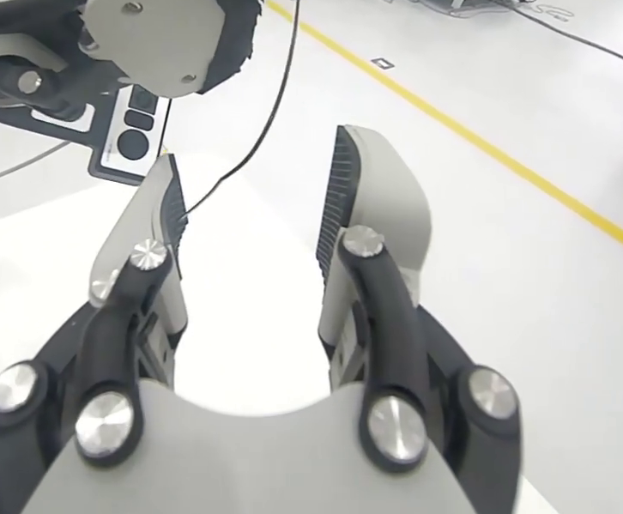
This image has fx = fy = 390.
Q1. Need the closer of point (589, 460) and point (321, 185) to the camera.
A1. Point (589, 460).

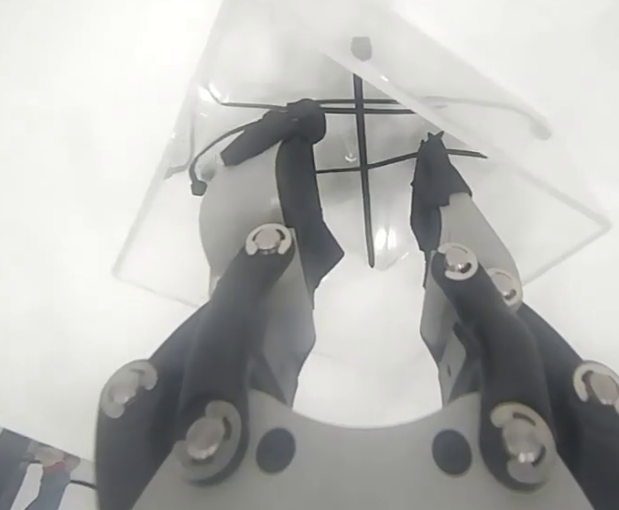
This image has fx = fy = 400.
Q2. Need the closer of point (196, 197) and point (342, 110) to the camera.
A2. Point (342, 110).

